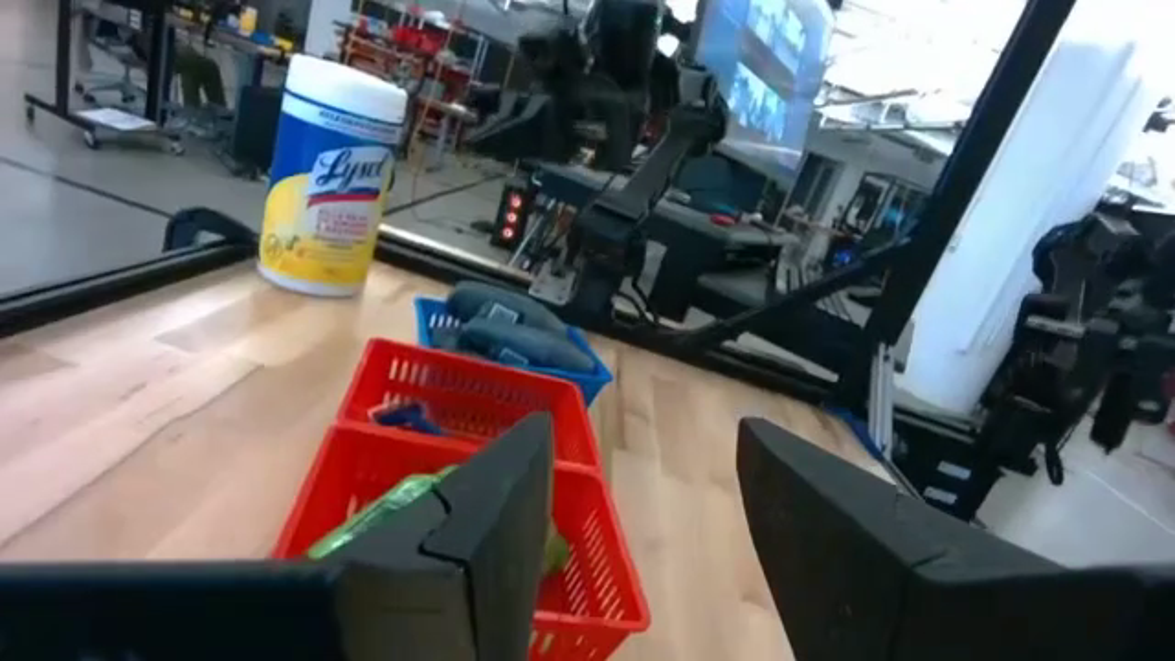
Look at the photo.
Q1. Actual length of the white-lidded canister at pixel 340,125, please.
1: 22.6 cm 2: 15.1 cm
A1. 1

